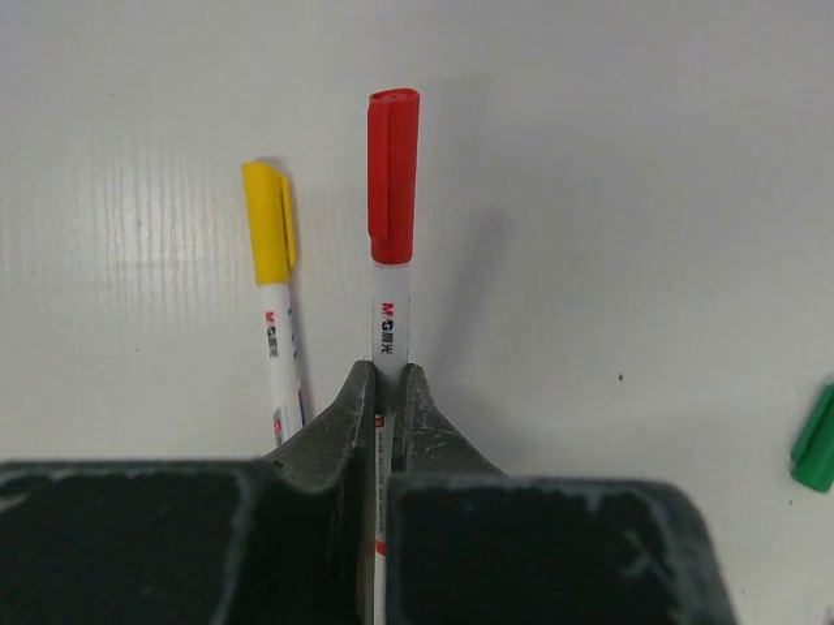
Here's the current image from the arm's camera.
After a 180-degree roll of the camera about its lens axis, is the green cap at <812, 455> pictured to the left or right of the red cap at <395, 107>?
(A) left
(B) right

(A) left

If one arm comes in from the left edge of the photo and another from the right, which arm is farther from the green cap at <812, 455>, right or left?
(A) right
(B) left

(B) left

